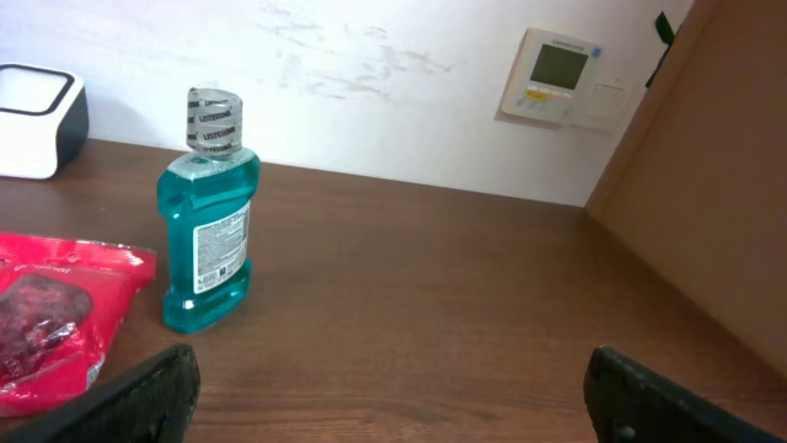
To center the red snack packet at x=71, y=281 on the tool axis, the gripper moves 21.7cm left and 7.7cm down.
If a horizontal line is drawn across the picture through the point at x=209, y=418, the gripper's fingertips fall above it.
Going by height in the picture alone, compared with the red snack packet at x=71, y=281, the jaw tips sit lower.
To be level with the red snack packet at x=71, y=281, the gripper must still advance 15.3cm.
